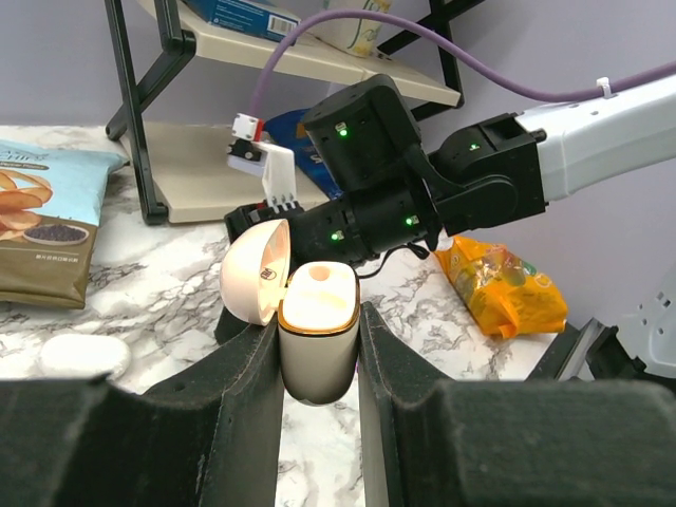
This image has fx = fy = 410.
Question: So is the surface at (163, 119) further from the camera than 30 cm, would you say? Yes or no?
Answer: Yes.

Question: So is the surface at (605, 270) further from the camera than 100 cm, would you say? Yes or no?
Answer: No.

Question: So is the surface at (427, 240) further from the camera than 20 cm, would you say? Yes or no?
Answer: Yes.

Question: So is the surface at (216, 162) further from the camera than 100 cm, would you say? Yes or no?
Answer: No.

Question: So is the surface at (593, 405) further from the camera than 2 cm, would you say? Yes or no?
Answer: Yes.

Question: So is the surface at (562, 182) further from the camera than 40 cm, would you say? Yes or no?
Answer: No.

